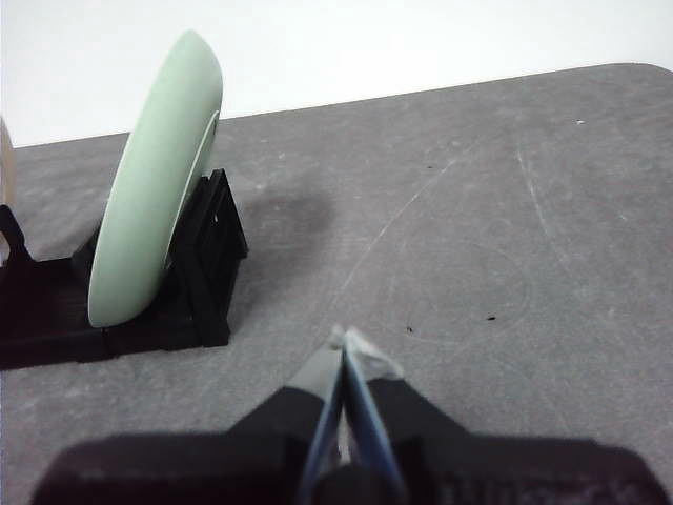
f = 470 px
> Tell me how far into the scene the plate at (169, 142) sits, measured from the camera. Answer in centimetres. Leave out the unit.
23.6
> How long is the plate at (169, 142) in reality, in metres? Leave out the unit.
0.173
